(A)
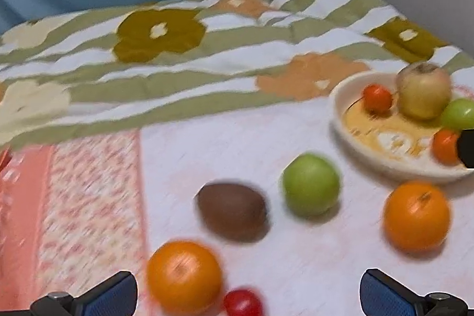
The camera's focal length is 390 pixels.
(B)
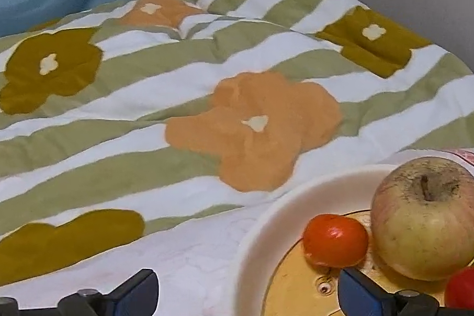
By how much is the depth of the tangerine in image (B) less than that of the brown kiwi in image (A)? 107 millimeters
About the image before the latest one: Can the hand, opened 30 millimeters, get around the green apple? no
